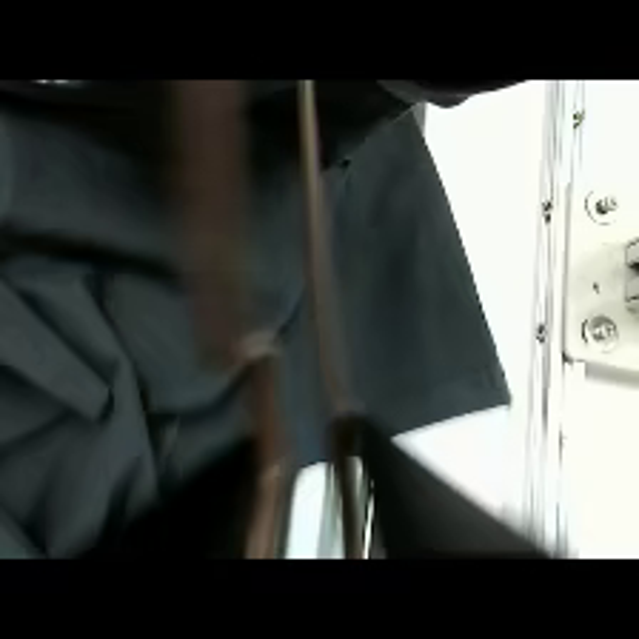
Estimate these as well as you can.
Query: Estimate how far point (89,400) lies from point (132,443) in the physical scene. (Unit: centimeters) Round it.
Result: around 2 cm
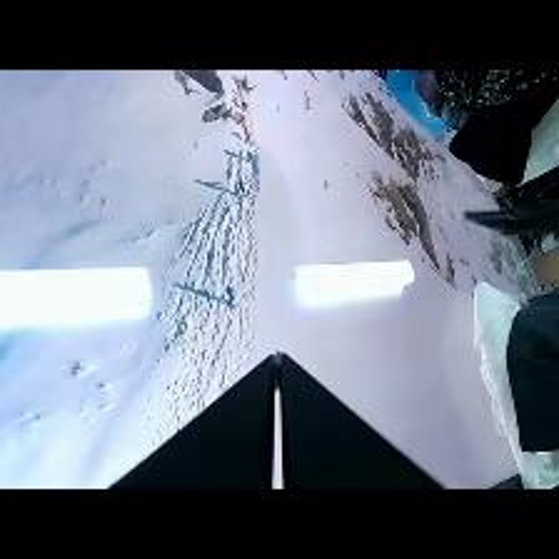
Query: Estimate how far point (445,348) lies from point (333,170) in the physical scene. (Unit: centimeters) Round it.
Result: around 29 cm
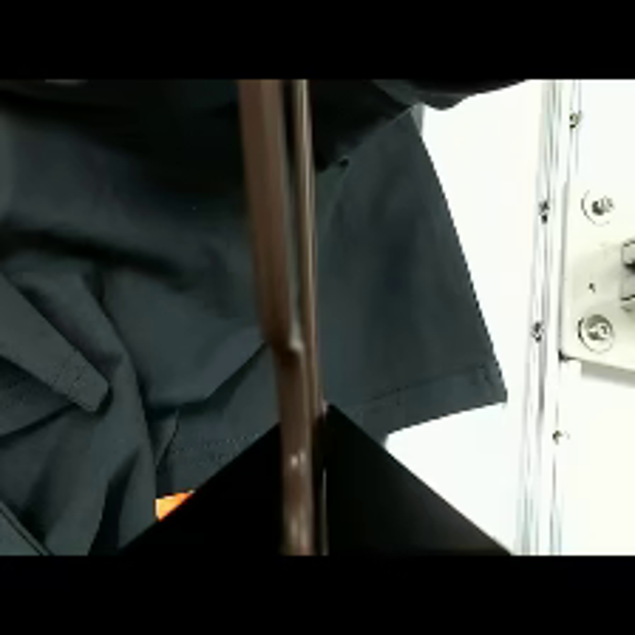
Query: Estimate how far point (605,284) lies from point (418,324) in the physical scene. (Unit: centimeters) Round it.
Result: around 10 cm
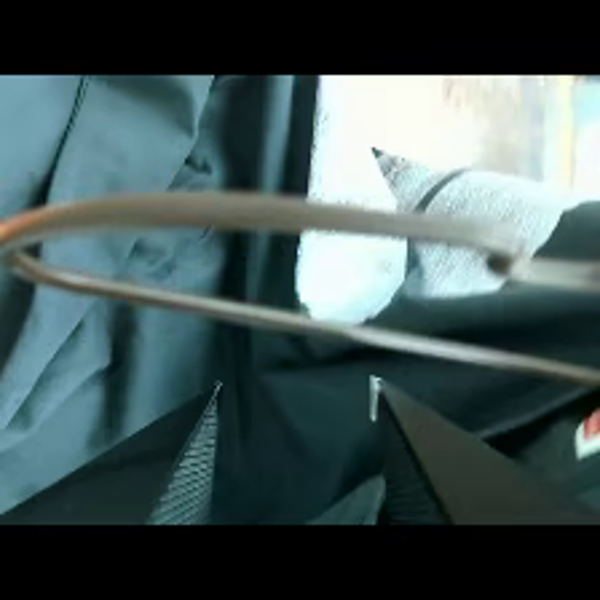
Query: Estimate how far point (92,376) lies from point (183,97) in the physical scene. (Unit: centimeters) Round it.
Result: around 14 cm
